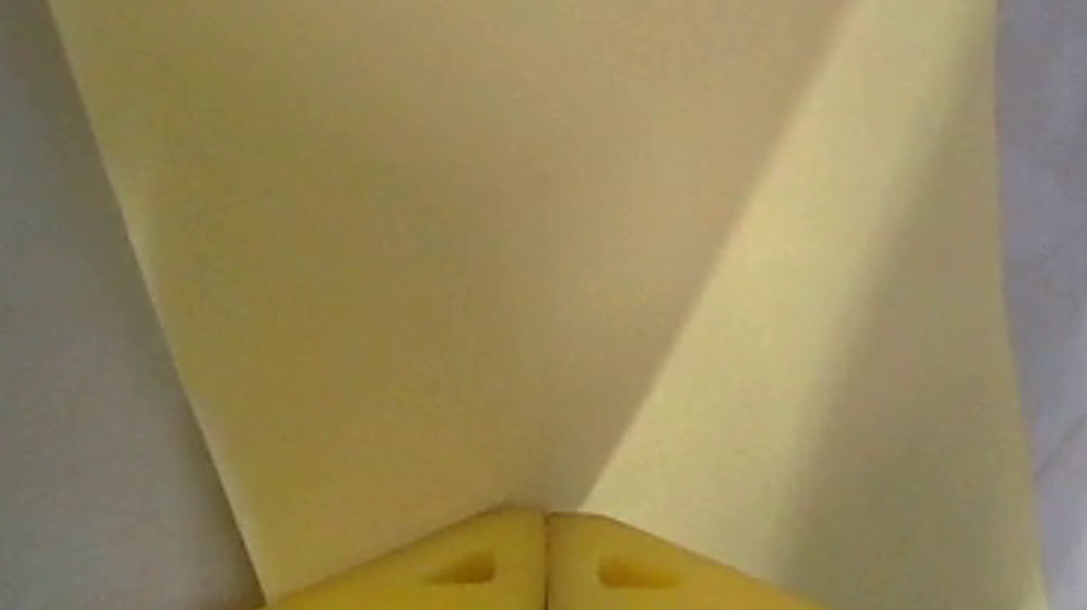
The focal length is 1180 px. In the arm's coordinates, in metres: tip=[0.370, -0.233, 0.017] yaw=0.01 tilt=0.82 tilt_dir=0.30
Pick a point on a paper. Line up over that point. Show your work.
Paper: pixel (534, 69)
Spot straight below the gripper: (526, 561)
Gap right in the image ≈ -0.002 m
Gap up in the image ≈ 0.041 m
Image right, in the arm's axes = (cos(yaw), sin(yaw)) = (cos(0.01), sin(0.01)) = (1.000, 0.010)
Image up, in the arm's axes = (-sin(yaw), cos(yaw)) = (-0.010, 1.000)
Move = gap right × image right + gap up × image up = -0.002 × (1.000, 0.010) + 0.041 × (-0.010, 1.000) = (-0.002, 0.041) m
Target = tip + move = (0.370, -0.233) + (-0.002, 0.041) = (0.368, -0.192) m
Distance to move = √((-0.002)² + 0.041²) = 0.041 m
Lined up already (within 0.02 m)? 0.041 ≥ 0.02, so no
